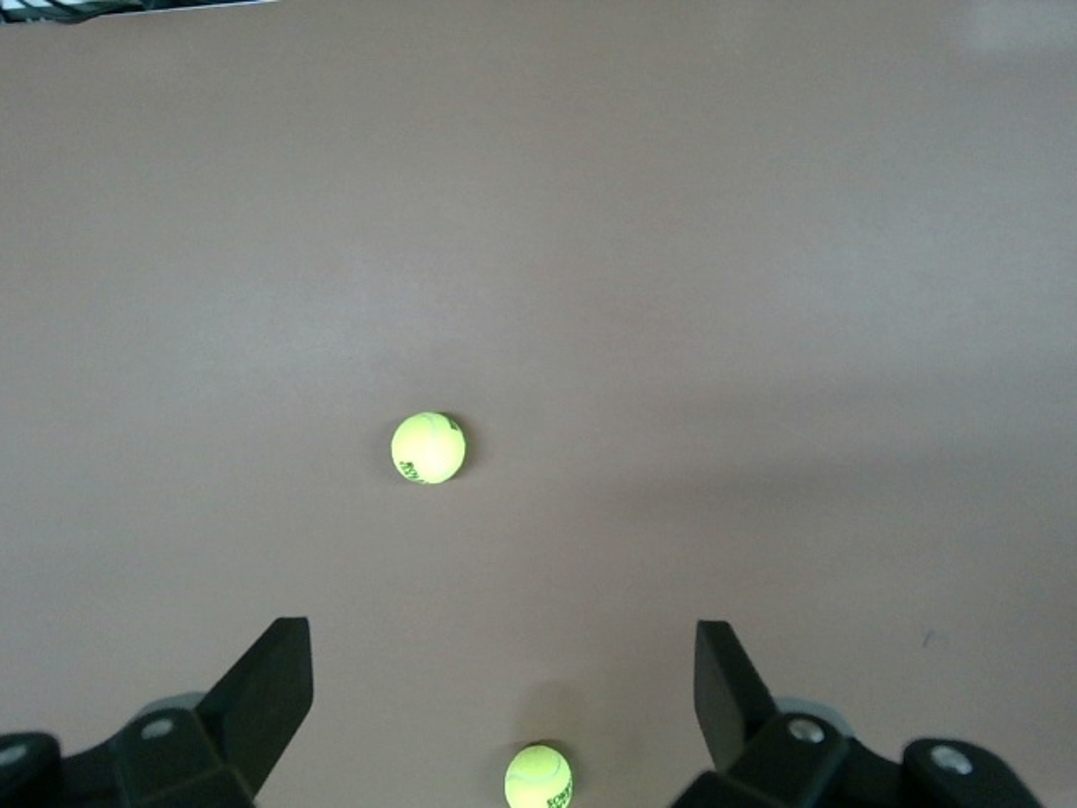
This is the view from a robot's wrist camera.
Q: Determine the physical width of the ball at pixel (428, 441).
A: Roughly 2.6 inches
